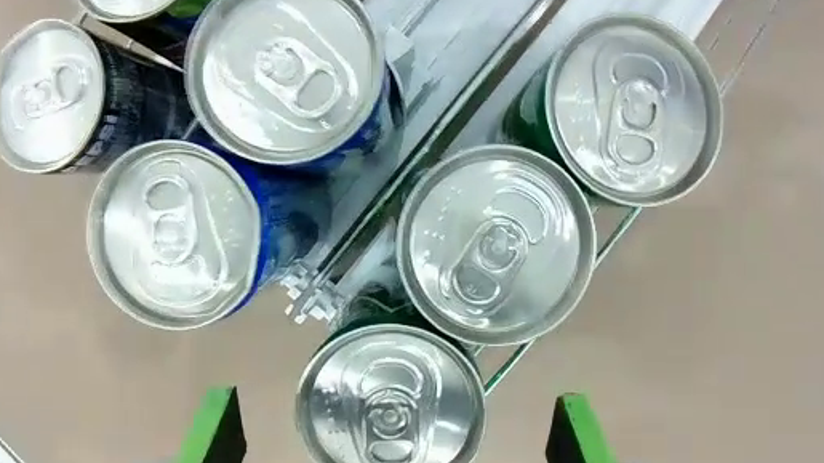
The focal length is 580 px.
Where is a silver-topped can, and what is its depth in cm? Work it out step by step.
Position in the image: (498, 228)
Endpoints: (397, 244), (596, 244)
Apparent size = 596 − 397 = 199 px
Physical size ≈ 5.2 cm
Distance = focal length × physical size ÷ apparent size = 580 × 5.2 ÷ 199 = 15.2 cm
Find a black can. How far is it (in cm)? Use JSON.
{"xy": [74, 100], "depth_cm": 16.1}
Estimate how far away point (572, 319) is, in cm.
28.5
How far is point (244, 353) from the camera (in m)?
0.298
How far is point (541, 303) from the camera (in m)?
0.147
